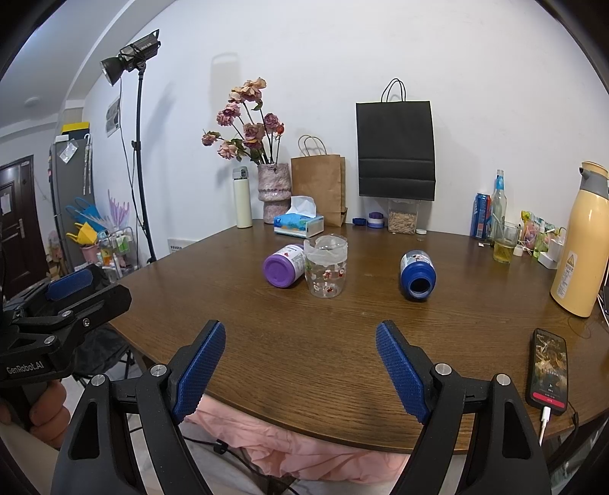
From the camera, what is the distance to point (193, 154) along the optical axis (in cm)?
108.0

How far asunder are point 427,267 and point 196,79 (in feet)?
4.497

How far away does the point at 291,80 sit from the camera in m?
0.757

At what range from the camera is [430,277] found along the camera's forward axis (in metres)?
0.334

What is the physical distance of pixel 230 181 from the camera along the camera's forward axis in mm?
1052

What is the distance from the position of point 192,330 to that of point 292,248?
23.1 cm

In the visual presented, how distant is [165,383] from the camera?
6.7 cm

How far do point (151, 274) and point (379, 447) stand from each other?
22.78 inches

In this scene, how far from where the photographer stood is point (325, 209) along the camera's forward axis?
2.767 ft

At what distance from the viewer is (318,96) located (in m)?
0.749

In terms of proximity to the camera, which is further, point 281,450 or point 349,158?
point 349,158

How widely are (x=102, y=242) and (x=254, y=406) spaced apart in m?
2.113

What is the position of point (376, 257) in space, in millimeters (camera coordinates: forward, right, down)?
(548, 183, -1)

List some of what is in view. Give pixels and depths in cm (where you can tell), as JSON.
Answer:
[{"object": "blue cup", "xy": [418, 275], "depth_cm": 33.6}, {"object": "purple cup", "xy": [283, 264], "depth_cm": 40.4}, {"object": "upright clear cup", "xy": [325, 266]}]

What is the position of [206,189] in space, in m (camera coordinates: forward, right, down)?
(1.129, -0.496, -0.363)

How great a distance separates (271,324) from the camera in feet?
1.070

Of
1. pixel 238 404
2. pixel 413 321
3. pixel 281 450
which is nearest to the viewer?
pixel 238 404
